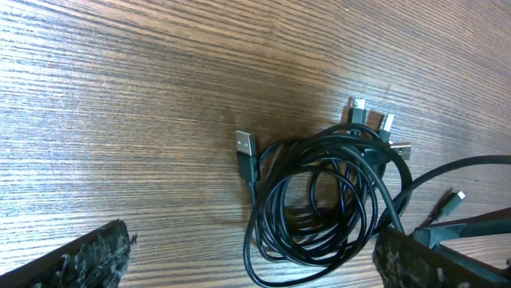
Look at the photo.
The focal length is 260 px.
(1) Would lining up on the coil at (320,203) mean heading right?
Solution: Yes
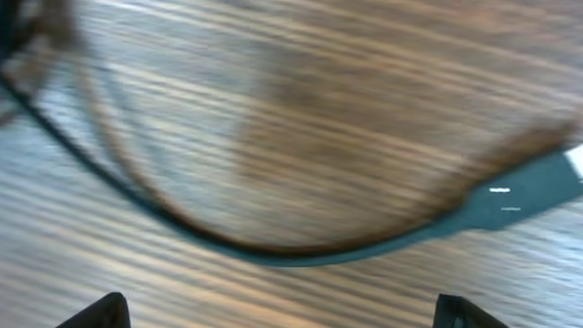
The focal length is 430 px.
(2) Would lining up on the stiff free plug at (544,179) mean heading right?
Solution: Yes
